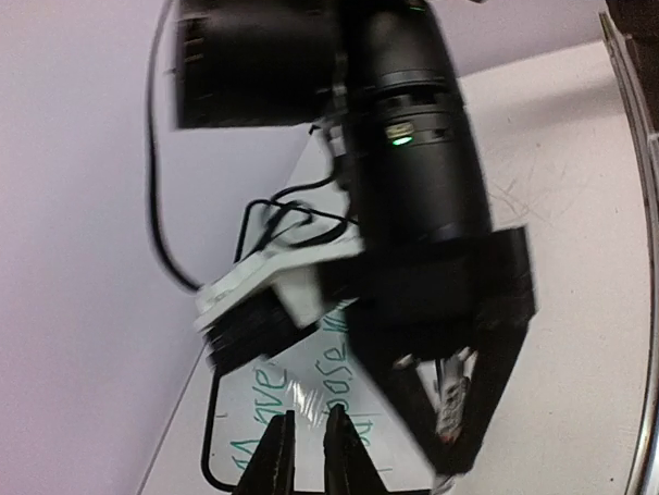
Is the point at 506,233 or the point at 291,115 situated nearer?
the point at 506,233

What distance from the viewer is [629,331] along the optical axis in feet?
0.82

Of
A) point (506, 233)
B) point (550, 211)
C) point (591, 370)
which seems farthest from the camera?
point (550, 211)

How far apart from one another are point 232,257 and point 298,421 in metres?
0.57

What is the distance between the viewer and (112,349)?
1.991ft

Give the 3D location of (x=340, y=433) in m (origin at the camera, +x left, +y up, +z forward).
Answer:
(-0.003, -0.045, 0.082)

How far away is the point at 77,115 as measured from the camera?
1.856ft

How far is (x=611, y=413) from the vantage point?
227mm

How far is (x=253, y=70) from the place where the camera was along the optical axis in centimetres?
9.7

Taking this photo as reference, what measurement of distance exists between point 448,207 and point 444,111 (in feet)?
0.11

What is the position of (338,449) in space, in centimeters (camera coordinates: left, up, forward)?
(-0.3, -4.7, 7.7)

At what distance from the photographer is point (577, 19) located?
43.5 cm

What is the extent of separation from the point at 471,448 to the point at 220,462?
0.599 feet

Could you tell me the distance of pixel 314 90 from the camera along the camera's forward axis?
0.11 m

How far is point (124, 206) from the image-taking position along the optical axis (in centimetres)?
63.7

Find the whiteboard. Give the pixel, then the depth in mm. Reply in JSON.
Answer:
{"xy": [293, 390], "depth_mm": 284}

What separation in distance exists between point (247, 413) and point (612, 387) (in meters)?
0.30

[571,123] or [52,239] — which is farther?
[52,239]
